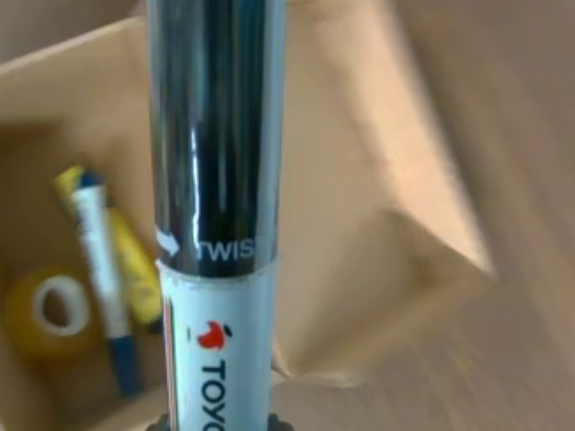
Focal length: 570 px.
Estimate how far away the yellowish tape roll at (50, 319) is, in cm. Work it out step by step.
True size ≈ 5.4 cm
Edges: (35, 272), (63, 357)
Size in pixels = sqrt((63 - 35)^2 + (357 - 272)^2) = 89 px
Distance = focal length * true size / size in pixels = 570 * 5.4 / 89 = 34.6 cm
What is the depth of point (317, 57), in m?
0.351
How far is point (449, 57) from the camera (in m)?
0.399
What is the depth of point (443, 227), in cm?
33.8
